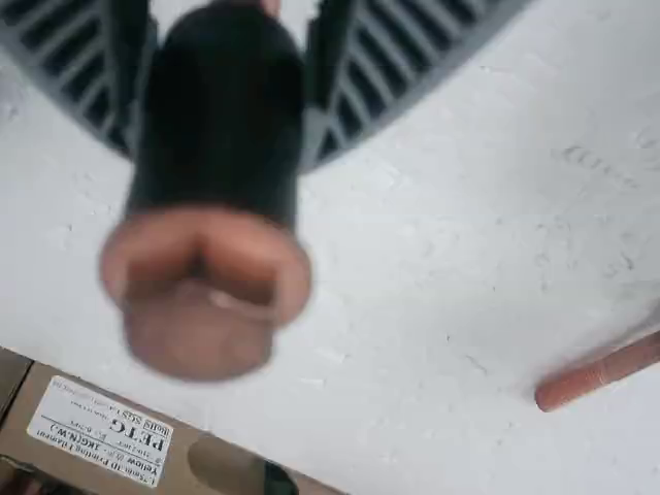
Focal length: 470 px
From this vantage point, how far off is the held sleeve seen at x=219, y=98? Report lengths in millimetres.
102 millimetres.
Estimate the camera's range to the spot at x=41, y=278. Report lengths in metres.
0.332 metres.
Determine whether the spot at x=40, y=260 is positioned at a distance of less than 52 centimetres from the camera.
Yes.
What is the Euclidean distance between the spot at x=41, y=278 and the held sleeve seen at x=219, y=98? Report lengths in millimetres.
295 millimetres.
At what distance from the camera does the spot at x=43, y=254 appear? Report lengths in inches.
13.1 inches.
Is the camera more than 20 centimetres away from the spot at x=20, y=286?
Yes.
